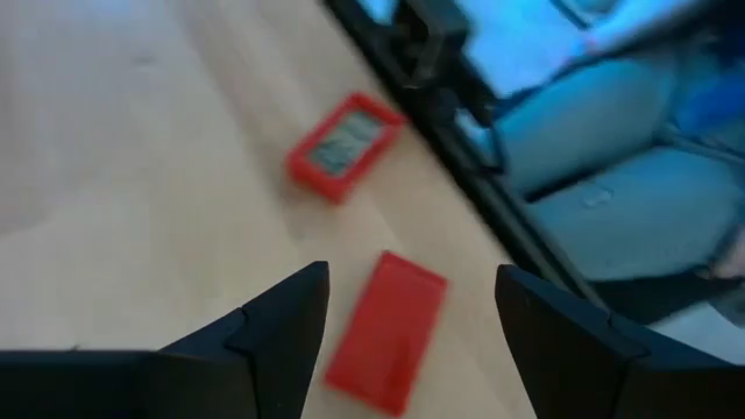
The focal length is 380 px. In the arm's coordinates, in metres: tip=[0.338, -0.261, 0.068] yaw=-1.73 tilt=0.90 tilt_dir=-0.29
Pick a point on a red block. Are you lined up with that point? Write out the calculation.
Red block: pixel (376, 361)
Going straight down, the gripper lands at: (379, 327)
Error right in the image ≈ -0.002 m
Error up in the image ≈ -0.013 m
Image right, in the arm's axes = (cos(yaw), sin(yaw)) = (cos(-1.73), sin(-1.73)) = (-0.159, -0.987)
Image up, in the arm's axes = (-sin(yaw), cos(yaw)) = (0.987, -0.159)
Move = error right * image right + error up * image up = -0.002 * (-0.159, -0.987) + (-0.013) * (0.987, -0.159) = (-0.013, 0.004) m
Target = tip + move = (0.338, -0.261) + (-0.013, 0.004) = (0.325, -0.257) m
Distance to move = sqrt((-0.013)^2 + 0.004^2) = 0.014 m
Lined up (within 0.02 m)? 0.014 < 0.02, so yes
